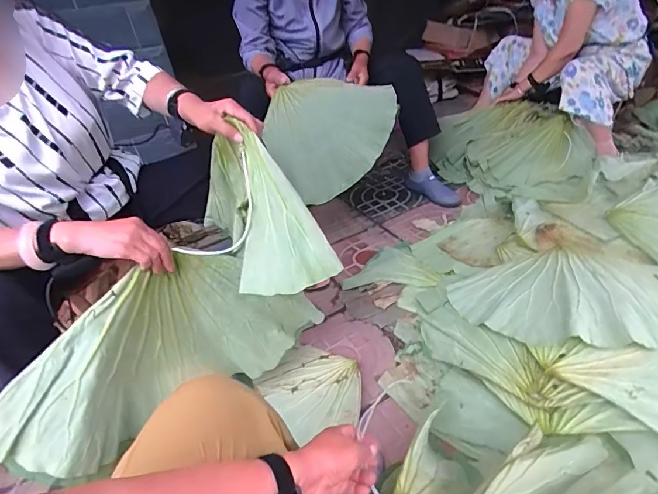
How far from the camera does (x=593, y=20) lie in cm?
166.1

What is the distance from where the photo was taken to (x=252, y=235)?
2.564 feet

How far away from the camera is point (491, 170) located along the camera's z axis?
67.31 inches

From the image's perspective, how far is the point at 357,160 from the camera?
1.32 meters

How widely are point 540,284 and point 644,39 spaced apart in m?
1.57

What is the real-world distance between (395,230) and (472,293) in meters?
0.58

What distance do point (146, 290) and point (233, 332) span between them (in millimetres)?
206

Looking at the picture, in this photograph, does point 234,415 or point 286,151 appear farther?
point 286,151

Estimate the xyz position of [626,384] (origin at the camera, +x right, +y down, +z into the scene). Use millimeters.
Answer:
(555, 256, 738)

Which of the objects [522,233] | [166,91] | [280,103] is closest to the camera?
[166,91]

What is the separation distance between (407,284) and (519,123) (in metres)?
1.05

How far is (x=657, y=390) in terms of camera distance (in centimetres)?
72.4

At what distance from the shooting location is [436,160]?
1894 millimetres

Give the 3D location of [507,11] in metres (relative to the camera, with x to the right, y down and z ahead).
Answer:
(1.049, -1.382, 2.374)

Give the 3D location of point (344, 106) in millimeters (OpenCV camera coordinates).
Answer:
(52, -457, 1358)

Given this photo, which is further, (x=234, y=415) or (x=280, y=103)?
(x=280, y=103)

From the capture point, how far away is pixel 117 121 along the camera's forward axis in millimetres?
1001

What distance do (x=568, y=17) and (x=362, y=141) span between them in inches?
47.29

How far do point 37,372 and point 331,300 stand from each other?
75.6cm

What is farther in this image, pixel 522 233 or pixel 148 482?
pixel 522 233

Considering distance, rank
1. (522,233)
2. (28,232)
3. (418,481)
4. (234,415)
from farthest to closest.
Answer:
(522,233) > (28,232) > (418,481) > (234,415)

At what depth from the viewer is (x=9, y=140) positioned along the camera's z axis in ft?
2.70

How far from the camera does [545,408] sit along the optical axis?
79.6cm
